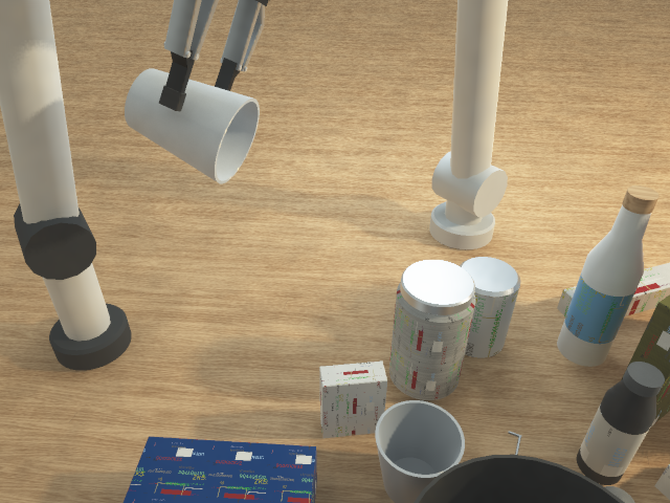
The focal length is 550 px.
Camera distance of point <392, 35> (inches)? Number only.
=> 72.7
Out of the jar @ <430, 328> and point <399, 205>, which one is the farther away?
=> point <399, 205>
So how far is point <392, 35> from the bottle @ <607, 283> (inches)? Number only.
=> 57.6
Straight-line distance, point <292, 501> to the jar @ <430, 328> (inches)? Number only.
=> 8.3
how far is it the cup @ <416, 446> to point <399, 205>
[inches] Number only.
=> 19.7
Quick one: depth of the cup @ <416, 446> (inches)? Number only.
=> 22.2
